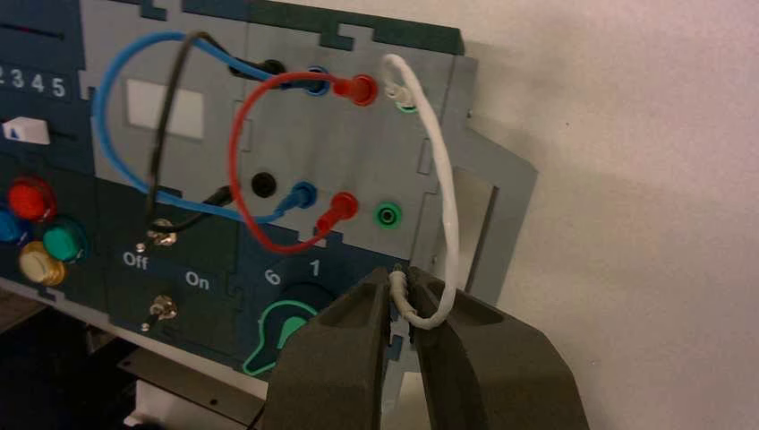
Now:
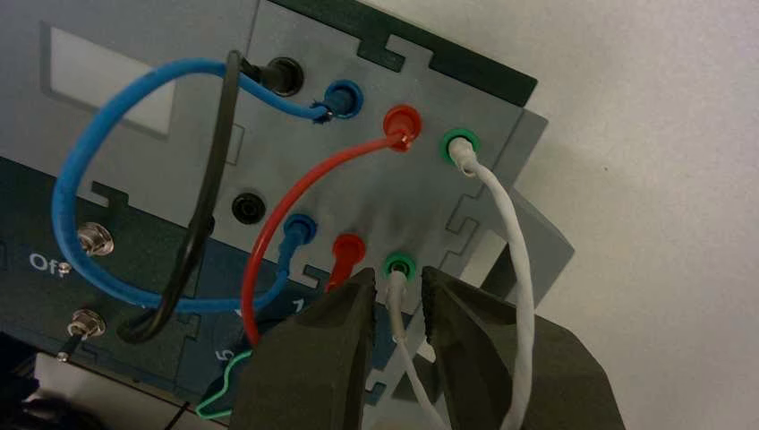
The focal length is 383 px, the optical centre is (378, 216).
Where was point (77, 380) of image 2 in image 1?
[167, 403]
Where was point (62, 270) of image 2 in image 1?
[144, 262]
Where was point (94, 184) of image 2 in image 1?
[159, 188]
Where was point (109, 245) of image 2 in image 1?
[173, 236]
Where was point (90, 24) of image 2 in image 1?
[150, 72]
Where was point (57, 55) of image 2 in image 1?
[132, 98]
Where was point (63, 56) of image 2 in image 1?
[135, 98]
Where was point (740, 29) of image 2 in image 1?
out of view
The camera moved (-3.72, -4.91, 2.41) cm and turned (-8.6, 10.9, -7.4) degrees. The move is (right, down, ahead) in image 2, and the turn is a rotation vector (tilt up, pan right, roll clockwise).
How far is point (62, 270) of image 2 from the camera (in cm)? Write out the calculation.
In image 1: (144, 262)
Lens distortion: small
With the camera's turn undone = (144, 262) rotated by (8.6, -10.9, 7.4) degrees = (29, 167)
Shift in y = 167 - 270 = -103 px
Pixels from centre = 167 - 216 = -49 px
Depth = (focal length * move down - pixels from centre * move ahead) / shift = (383 * (-4.91) - (-49) * 2.41) / (-103) = (-1880.53 - (-118.09)) / (-103) = -1762.44 / (-103) = 17.1 cm
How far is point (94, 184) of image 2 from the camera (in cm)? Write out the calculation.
In image 1: (159, 188)
Lens distortion: small
With the camera's turn undone = (159, 188) rotated by (8.6, -10.9, 7.4) degrees = (51, 82)
Shift in y = 82 - 184 = -102 px
Pixels from centre = 82 - 216 = -134 px
Depth = (focal length * move down - pixels from centre * move ahead) / shift = (383 * (-4.91) - (-134) * 2.41) / (-102) = (-1880.53 - (-322.94)) / (-102) = -1557.59 / (-102) = 15.3 cm
